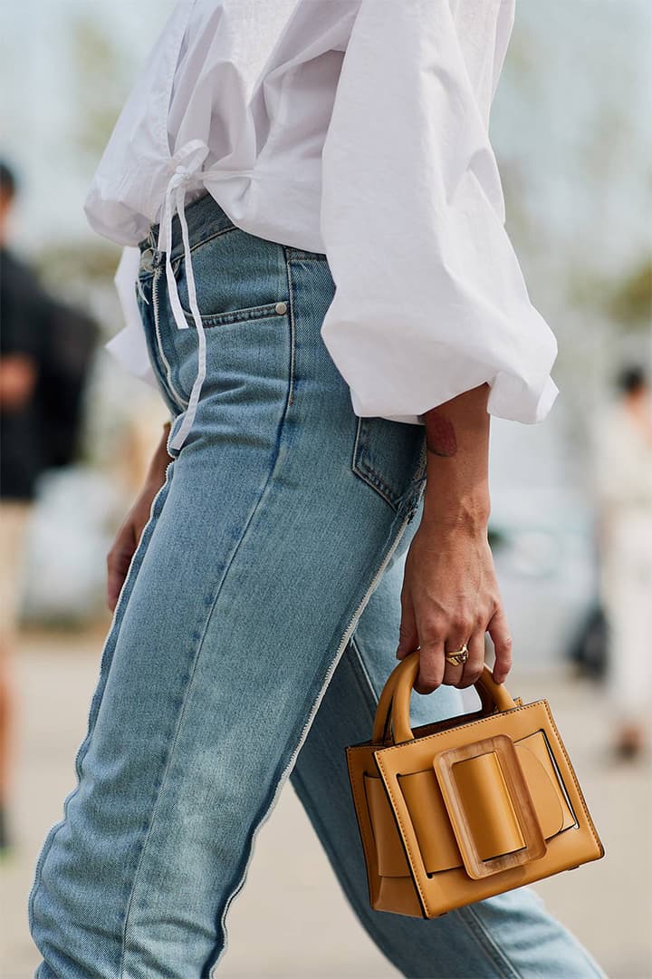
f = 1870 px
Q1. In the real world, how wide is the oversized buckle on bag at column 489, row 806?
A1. Close to 0.07 meters.

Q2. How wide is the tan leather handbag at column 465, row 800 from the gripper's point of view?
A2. 0.18 meters, roughly.

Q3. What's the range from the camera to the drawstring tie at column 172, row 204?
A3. Around 1.48 meters.

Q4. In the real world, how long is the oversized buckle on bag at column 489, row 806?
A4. My estimate is 0.10 meters.

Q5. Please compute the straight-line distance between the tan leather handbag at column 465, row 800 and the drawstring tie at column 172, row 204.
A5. 0.52 meters

